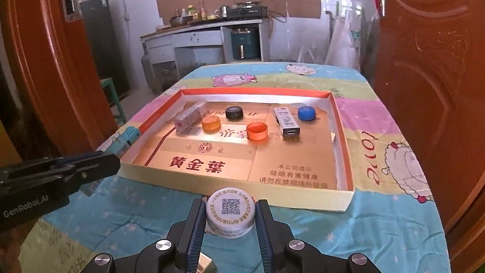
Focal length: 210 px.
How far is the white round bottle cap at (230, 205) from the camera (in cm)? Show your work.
True size ≈ 3.0 cm
Edges: (230, 187), (230, 238)
Size in the image = 238 - 187 = 51 px
Depth = focal length · true size / size in the image = 210 · 3.0 / 51 = 12.4 cm
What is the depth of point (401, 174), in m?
0.204
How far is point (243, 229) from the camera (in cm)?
11.1
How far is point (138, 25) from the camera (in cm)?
214.7
